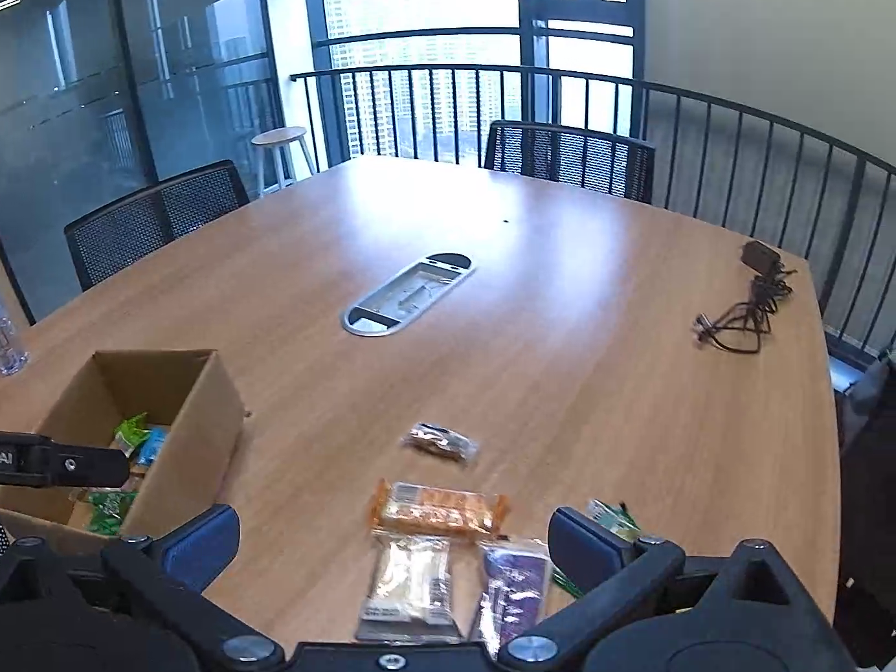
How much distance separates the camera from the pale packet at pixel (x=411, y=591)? Approx. 31.6 centimetres.
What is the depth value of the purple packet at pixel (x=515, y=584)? Approx. 30.4 centimetres.
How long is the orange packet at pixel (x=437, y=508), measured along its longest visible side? Approx. 10.6 centimetres.
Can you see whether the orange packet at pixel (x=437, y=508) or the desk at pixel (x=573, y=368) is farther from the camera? The desk.
